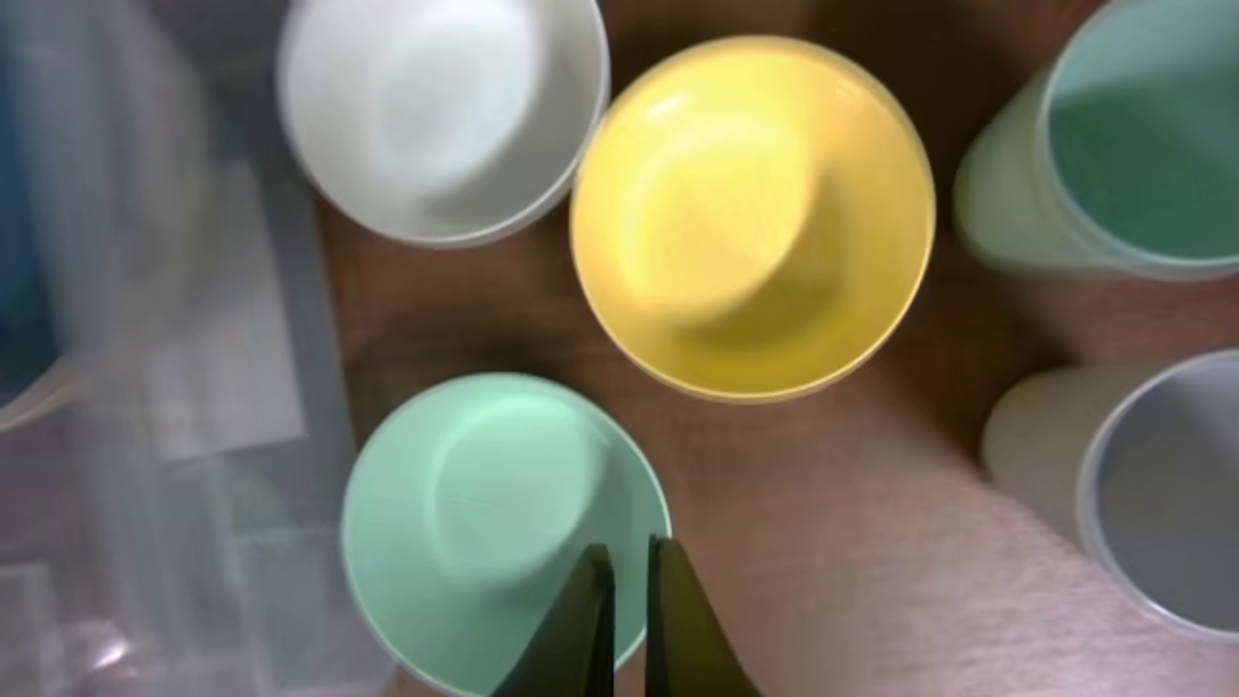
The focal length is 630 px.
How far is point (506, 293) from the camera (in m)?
0.266
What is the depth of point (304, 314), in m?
0.274
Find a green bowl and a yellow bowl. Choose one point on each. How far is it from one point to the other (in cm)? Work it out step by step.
Green bowl: pixel (506, 477), depth ≈ 26.7 cm
Yellow bowl: pixel (755, 196), depth ≈ 25.3 cm
Difference across the image ≈ 15.5 cm
Depth difference = 26.7 - 25.3 = 1.4 cm
Total distance = √(difference across the image² + depth difference²) = √(15.5² + 1.4²) = 15.6 cm
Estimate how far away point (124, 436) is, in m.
0.282
